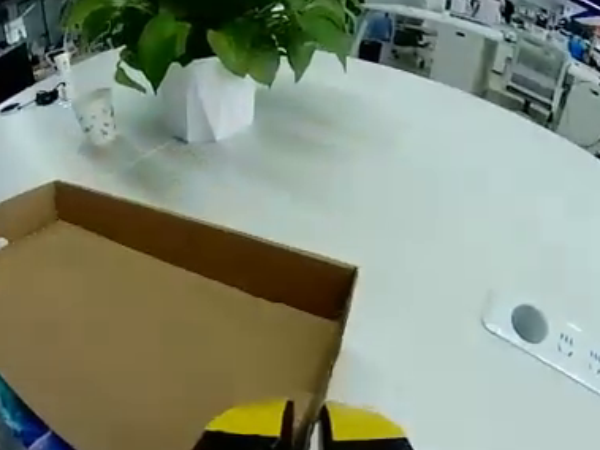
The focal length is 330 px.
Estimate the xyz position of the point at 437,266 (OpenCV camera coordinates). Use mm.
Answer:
(128, 38, 289)

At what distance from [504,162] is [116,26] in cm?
57.3

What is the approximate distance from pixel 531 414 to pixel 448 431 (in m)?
0.075

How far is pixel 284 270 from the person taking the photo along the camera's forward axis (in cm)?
20.5

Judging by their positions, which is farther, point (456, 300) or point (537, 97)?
point (537, 97)

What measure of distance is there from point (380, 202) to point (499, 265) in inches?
5.69

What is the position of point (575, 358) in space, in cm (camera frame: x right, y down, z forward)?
(24.9, 11.6, 20.7)

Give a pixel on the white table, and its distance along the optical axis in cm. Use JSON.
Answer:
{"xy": [461, 219], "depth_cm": 34.1}

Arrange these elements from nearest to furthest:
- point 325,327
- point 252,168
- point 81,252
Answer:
point 325,327, point 81,252, point 252,168

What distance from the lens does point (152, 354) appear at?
159mm

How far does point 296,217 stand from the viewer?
0.334 meters

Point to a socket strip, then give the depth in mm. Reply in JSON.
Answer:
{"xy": [581, 346], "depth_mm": 215}

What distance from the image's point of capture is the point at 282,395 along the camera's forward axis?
0.150 m

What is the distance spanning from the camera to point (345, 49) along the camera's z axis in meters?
0.358

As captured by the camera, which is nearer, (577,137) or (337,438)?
(337,438)

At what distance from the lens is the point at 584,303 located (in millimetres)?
251

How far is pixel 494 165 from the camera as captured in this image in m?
0.437

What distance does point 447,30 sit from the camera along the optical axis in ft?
7.502

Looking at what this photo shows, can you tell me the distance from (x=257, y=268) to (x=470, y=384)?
0.178m
